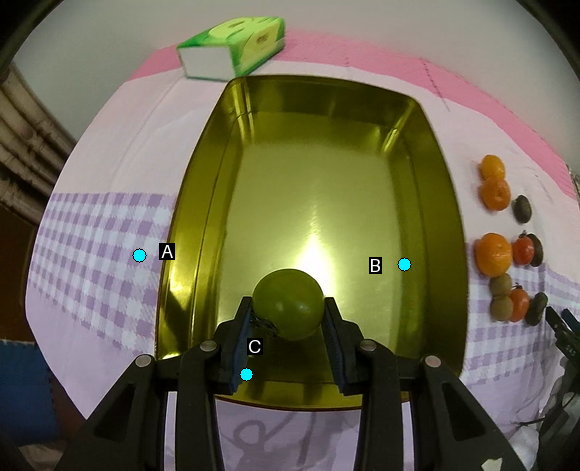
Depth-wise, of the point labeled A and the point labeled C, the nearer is the point labeled C.
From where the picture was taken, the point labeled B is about 15.3cm away.
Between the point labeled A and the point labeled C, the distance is 12.4cm.
